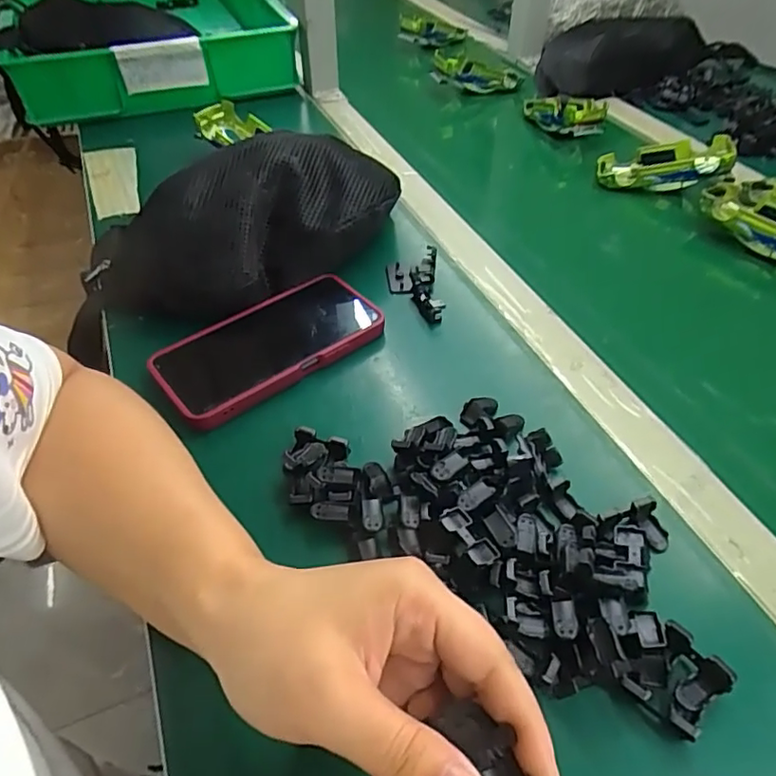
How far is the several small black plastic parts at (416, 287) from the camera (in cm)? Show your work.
Endpoints: (429, 245), (429, 325)
Real size ~ 6.9 cm
Apparent size = 325 - 245 = 80 px
Focal length ~ 570 px
Distance from the camera = focal length * real size / apparent size = 570 * 6.9 / 80 = 49.2 cm
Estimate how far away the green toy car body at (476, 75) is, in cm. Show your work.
Endpoints: (433, 62), (517, 89)
Real size ~ 12.5 cm
Apparent size = sqrt((517 - 433)**2 + (89 - 62)**2) = 88 px
Distance from the camera = focal length * real size / apparent size = 570 * 12.5 / 88 = 81.0 cm
